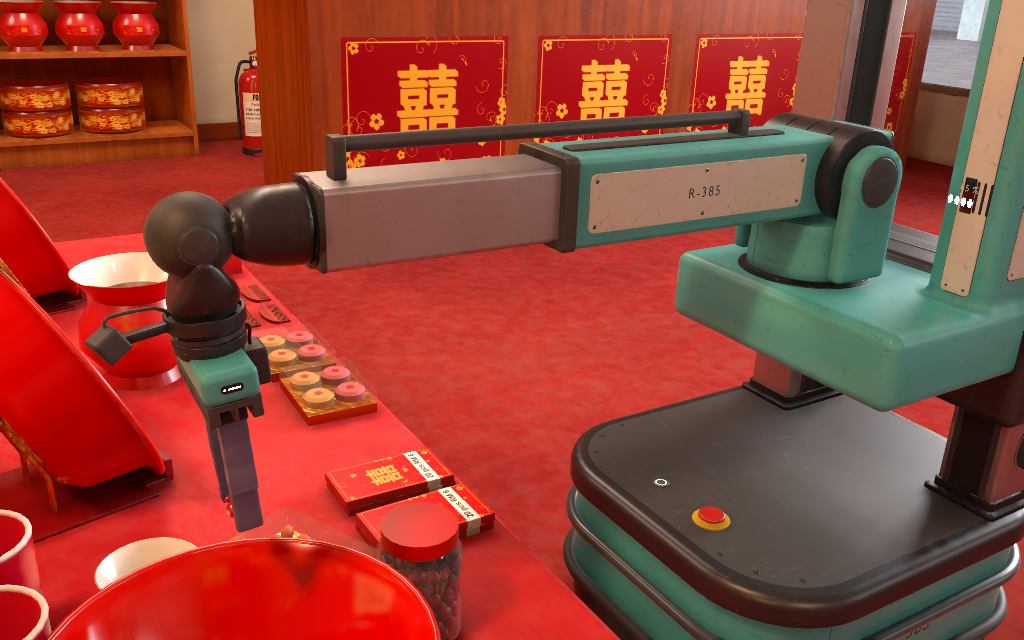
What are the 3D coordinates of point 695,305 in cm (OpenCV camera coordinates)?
(24.1, -1.9, 121.0)

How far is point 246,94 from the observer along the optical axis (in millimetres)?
4276

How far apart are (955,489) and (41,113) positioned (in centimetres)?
395.6

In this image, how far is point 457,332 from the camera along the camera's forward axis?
2.429m

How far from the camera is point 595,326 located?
2.505m

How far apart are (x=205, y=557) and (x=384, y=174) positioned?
428 millimetres

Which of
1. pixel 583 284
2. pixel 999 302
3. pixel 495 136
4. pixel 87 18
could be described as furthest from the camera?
pixel 87 18

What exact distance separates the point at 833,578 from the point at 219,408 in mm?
718

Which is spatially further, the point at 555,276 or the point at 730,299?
the point at 555,276

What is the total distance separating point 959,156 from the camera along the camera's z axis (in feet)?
3.384

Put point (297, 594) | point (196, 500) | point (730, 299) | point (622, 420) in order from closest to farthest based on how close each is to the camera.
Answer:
point (297, 594), point (730, 299), point (196, 500), point (622, 420)

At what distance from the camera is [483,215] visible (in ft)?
2.842

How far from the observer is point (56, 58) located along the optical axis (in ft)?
13.771

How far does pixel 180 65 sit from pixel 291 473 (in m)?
3.477

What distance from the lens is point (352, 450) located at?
56.54 inches

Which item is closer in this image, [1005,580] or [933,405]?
[1005,580]

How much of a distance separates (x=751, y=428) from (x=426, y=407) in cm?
82.9

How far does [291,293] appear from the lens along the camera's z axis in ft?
8.720

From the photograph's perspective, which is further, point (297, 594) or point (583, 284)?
point (583, 284)

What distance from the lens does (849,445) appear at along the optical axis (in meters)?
1.363

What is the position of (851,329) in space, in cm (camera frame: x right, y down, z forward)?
(36.9, 1.0, 100.0)

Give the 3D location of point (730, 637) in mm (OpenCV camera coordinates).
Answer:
(258, 375, 1086)

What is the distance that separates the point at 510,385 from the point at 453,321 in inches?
16.56
